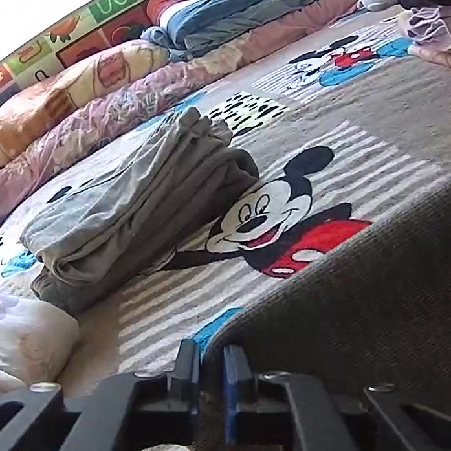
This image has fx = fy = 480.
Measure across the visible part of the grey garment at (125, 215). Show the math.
Physical size: about 26.2 cm
Opposite edges: (33, 283), (231, 138)
Size in the image = sqrt((231 - 33)^2 + (283 - 138)^2) = 245 px
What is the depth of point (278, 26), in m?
1.177
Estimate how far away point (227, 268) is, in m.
0.398
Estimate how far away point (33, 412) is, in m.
0.082
